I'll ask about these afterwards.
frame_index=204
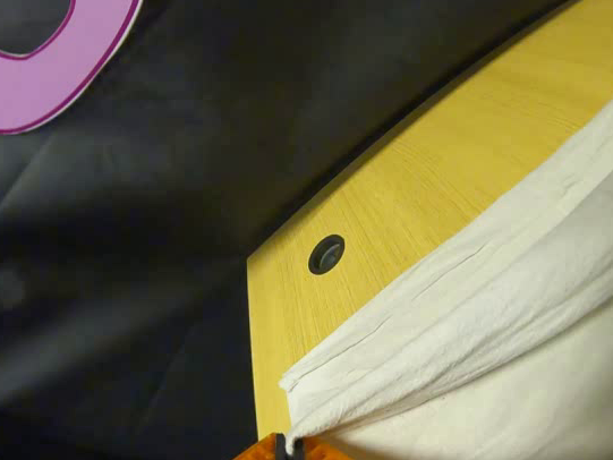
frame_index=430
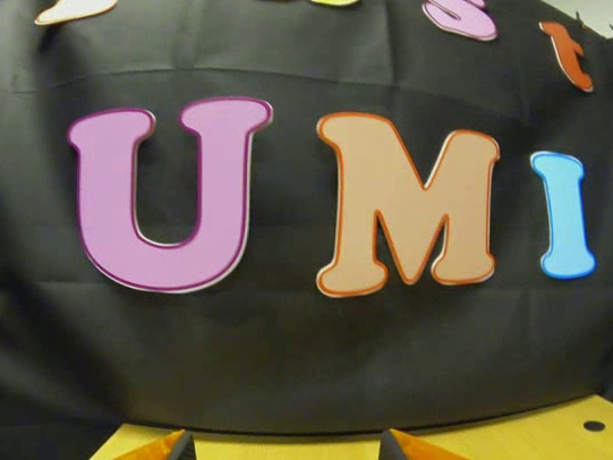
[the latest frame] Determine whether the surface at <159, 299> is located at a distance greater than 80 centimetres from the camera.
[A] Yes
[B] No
B
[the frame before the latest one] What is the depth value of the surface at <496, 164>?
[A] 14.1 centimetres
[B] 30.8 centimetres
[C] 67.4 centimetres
B
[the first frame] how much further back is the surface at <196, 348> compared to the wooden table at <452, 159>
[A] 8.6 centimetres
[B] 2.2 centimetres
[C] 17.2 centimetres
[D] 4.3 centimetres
C
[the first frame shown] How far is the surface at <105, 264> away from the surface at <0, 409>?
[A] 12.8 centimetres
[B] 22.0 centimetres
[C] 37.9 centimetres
C
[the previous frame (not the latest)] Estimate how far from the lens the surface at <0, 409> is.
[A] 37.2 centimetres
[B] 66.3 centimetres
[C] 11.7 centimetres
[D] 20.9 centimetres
A
